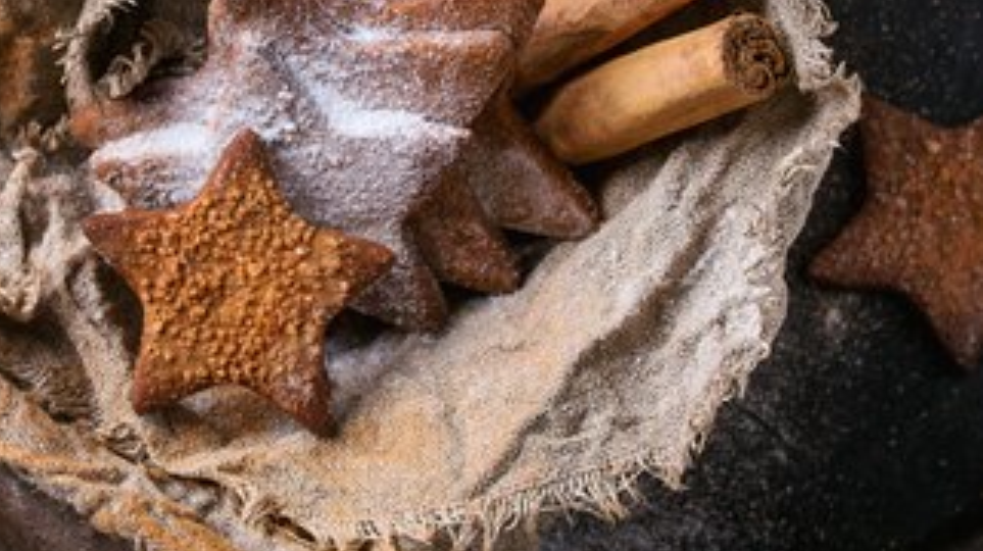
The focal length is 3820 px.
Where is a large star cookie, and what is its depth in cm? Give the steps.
Position in the image: (329, 99)
Opposite edges: (105, 120), (509, 78)
Apparent size = √((509 - 105)² + (120 - 78)²) = 406 px
Actual size ≈ 7.5 cm
Distance = focal length · actual size / apparent size = 3820 · 7.5 / 406 = 70.6 cm
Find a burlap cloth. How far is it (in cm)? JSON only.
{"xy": [402, 405], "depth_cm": 72.5}
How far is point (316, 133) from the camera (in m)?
0.709
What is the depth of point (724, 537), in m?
0.762
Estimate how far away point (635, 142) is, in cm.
72.3
